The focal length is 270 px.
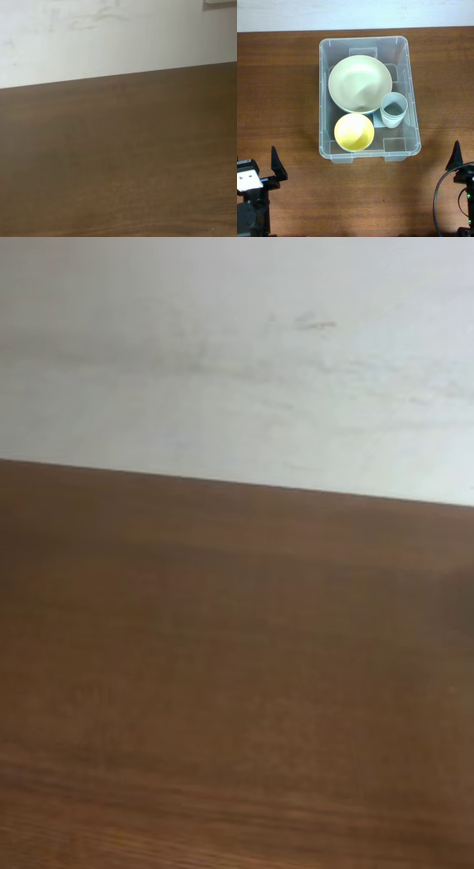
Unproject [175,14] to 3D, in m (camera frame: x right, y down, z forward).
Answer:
(0.120, -0.222, 0.585)

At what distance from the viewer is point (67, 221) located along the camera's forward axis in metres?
0.293

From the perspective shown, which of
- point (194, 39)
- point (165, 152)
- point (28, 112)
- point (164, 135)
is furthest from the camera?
point (194, 39)

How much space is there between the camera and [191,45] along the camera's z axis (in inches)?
24.83

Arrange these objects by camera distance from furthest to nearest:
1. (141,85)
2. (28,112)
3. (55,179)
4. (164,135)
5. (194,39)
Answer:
(194,39), (141,85), (28,112), (164,135), (55,179)

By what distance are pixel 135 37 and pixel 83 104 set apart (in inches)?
7.80

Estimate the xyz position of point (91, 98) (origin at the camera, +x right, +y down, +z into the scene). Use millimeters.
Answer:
(-54, -40, 537)

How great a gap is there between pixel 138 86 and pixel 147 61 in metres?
0.089

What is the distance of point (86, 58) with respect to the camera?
60.0cm

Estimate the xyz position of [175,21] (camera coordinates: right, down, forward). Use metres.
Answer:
(0.122, -0.210, 0.592)

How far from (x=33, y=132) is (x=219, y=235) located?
0.302 m

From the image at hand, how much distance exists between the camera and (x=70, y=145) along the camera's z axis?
40.8 cm

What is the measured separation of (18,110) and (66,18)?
0.210 m

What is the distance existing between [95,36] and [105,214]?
39.5 cm

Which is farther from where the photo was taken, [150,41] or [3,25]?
[150,41]

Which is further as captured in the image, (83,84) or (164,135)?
(83,84)

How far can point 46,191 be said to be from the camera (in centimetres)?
33.0

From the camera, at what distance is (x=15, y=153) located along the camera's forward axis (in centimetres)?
39.5

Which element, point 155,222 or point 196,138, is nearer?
point 155,222

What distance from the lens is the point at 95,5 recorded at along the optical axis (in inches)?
21.40

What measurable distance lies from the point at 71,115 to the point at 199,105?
228 millimetres

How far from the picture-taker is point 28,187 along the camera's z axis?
33.6 cm

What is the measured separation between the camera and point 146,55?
0.623 metres
